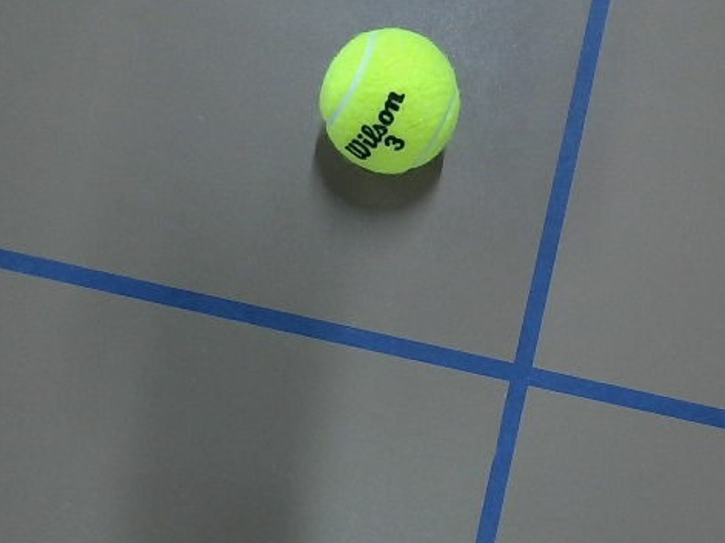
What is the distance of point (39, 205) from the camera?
0.385 m

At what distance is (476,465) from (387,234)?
13.1cm

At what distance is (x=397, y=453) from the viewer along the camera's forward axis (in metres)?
0.371

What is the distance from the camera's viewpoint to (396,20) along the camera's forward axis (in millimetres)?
395

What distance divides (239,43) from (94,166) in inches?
4.00

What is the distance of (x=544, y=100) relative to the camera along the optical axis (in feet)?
1.276

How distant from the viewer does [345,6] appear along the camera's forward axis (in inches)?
15.57

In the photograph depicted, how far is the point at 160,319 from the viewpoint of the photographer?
14.93 inches

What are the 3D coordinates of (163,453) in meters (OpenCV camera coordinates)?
(-0.103, 0.095, 0.372)

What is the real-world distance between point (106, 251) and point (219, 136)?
0.085 meters

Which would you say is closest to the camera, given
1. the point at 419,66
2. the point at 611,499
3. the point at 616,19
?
the point at 419,66

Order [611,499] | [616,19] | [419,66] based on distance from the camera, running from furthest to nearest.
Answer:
[616,19], [611,499], [419,66]

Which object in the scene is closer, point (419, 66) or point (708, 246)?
point (419, 66)

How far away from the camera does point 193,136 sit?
0.389 meters

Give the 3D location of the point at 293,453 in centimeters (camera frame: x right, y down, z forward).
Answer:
(-3.6, 9.5, 37.2)

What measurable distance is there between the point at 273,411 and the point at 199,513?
0.064 metres

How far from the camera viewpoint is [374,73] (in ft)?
1.072

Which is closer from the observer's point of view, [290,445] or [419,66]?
[419,66]

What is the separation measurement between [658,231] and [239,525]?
0.893 feet

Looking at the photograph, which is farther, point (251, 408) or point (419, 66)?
point (251, 408)

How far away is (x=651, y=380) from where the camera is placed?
374 mm

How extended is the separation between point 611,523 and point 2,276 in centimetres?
34.6

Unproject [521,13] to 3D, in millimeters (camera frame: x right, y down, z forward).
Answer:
(87, -142, 394)
